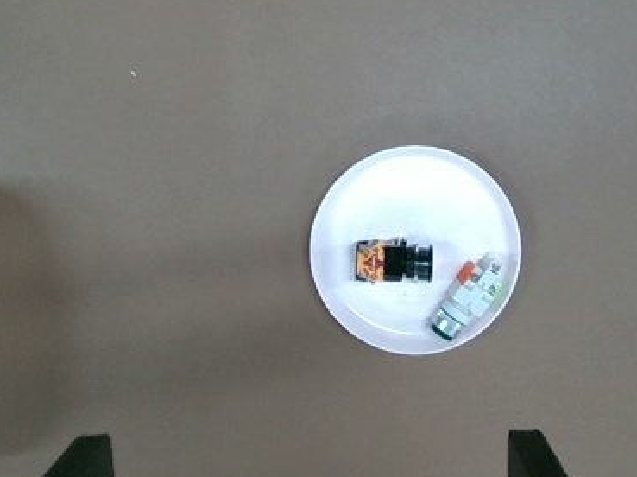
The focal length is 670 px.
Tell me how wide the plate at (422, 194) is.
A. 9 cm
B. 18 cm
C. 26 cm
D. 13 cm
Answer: B.
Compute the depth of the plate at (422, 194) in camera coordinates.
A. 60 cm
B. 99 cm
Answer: A.
